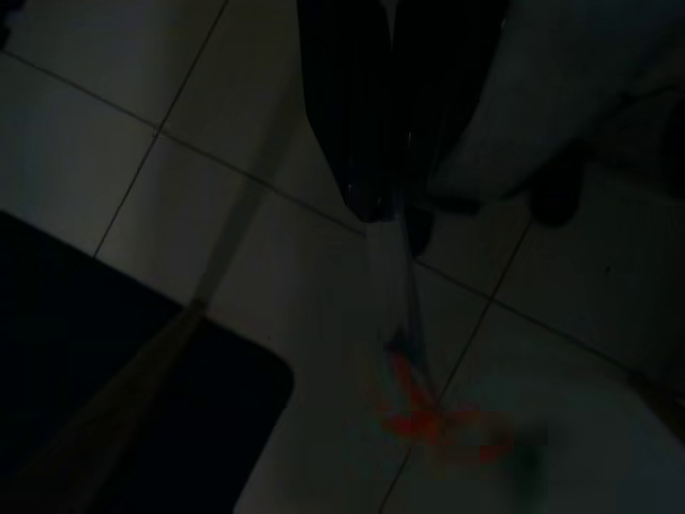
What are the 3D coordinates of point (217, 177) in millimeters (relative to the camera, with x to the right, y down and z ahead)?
(-199, -119, 692)

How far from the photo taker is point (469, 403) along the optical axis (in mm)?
653

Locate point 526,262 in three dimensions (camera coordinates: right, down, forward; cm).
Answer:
(27.6, 1.7, 65.3)

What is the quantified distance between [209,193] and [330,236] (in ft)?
0.670

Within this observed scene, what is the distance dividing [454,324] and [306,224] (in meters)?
0.275

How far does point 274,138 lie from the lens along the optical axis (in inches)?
27.38

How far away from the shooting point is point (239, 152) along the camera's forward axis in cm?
69.5

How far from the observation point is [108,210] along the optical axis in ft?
2.273

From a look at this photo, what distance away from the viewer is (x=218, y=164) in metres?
0.693

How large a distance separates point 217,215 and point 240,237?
0.050m

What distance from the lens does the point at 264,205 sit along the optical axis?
2.257 feet

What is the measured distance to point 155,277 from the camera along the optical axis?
0.680 meters

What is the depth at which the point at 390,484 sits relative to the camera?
0.666 metres

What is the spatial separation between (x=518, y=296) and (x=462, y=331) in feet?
0.324

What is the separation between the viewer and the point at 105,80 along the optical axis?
707 millimetres

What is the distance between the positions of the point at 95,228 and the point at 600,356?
32.11 inches

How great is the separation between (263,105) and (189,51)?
152mm

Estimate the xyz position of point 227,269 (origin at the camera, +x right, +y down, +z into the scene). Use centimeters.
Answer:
(-18.1, 2.7, 68.1)
